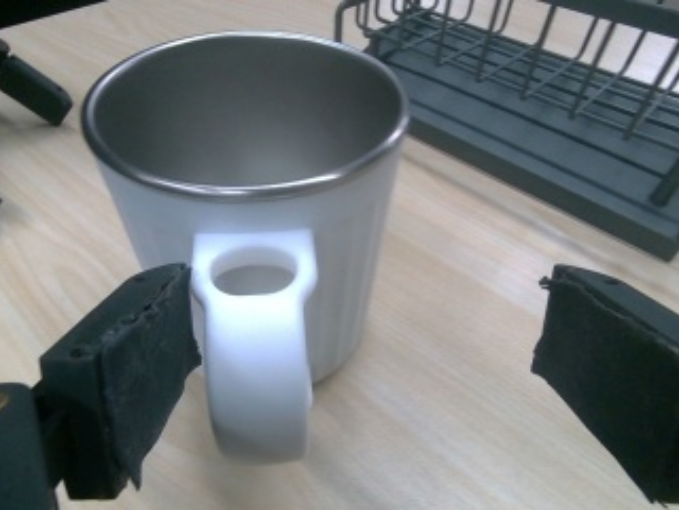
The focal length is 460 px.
pixel 7,287 or the mug at 249,200 farther away: pixel 7,287
farther target (pixel 429,304, pixel 493,409): pixel 429,304
deeper of pixel 90,462 and pixel 567,164: pixel 567,164
pixel 622,294 distance from lens: 8cm
depth to pixel 463,247: 23cm
